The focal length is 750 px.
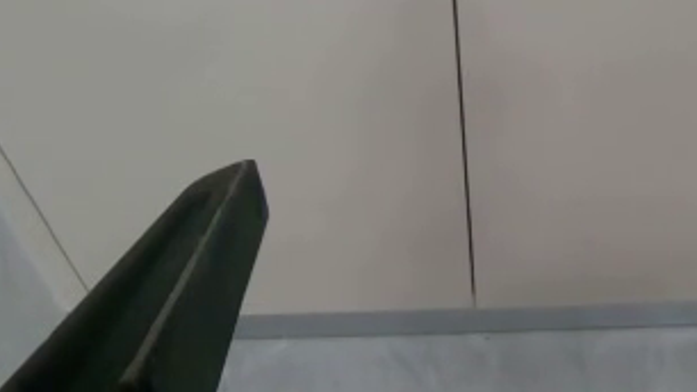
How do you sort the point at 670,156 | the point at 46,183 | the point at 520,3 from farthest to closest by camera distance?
the point at 46,183 → the point at 670,156 → the point at 520,3

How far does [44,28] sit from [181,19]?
0.104 m

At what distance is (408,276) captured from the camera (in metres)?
0.750

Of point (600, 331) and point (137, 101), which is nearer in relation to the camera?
point (137, 101)

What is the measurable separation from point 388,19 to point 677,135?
0.262 m

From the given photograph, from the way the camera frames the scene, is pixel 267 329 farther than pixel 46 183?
Yes

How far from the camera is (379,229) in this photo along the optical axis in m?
0.707

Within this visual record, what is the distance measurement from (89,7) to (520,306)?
1.575ft

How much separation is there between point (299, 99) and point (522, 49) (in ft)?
0.606

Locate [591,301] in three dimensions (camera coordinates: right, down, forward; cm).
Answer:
(25.3, 11.2, 74.6)

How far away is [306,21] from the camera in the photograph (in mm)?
569

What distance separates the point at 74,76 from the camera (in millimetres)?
631

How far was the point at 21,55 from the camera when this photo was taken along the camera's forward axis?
62.4cm

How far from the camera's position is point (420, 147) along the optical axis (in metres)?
0.636

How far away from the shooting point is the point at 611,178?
24.92 inches

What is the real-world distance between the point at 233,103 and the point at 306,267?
0.199 m

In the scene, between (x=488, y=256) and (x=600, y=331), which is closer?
(x=488, y=256)

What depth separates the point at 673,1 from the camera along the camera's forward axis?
0.514 m

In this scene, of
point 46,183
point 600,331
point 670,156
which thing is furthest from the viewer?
point 600,331

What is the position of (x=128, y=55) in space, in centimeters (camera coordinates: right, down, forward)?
(-16.6, -10.8, 61.1)

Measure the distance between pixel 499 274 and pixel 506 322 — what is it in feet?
0.436

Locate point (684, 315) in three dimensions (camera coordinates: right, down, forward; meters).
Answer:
(0.391, 0.141, 0.813)

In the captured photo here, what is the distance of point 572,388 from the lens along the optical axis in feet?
2.588
